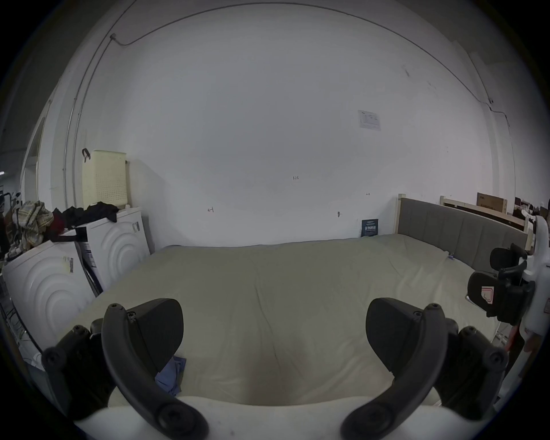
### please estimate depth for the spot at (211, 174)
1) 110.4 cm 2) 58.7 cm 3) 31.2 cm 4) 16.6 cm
1

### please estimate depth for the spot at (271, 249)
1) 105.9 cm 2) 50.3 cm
1

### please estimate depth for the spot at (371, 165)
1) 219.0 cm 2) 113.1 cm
2

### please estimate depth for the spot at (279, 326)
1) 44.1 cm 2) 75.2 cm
1

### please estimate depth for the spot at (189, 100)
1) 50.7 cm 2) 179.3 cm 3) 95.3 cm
3

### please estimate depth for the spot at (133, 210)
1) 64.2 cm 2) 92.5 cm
2

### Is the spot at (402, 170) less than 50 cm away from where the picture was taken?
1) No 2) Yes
1

